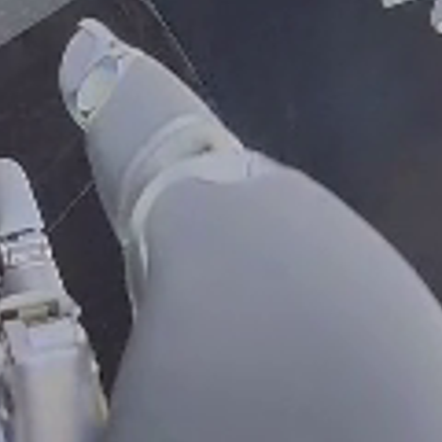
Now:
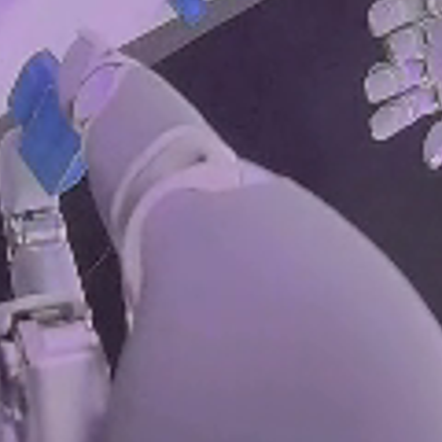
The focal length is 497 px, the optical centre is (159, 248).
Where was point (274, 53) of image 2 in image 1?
out of view
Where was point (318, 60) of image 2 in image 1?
out of view
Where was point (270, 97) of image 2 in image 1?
out of view
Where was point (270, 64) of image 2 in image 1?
out of view
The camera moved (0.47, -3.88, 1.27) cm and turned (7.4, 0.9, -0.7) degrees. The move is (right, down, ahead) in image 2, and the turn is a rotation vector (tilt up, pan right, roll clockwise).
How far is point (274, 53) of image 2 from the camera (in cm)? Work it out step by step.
Match in image 1: out of view, so can't triangulate
Depth by eye ≈ 102.2 cm
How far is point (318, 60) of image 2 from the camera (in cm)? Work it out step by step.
Match in image 1: out of view, so can't triangulate
Depth by eye ≈ 100.8 cm
